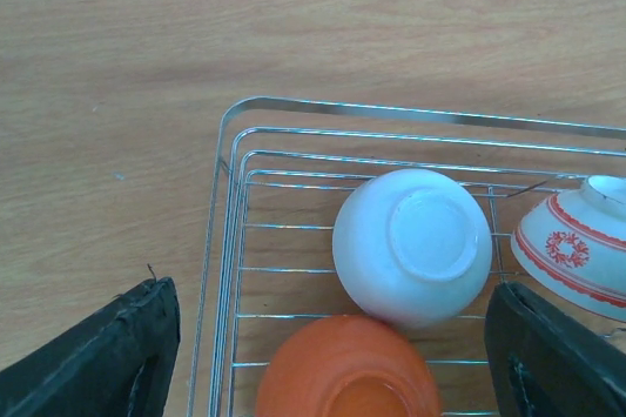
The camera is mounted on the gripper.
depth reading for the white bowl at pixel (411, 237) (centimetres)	28.4
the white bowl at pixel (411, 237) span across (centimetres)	10.4
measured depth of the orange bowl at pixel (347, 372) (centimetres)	25.2
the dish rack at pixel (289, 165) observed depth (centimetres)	37.3
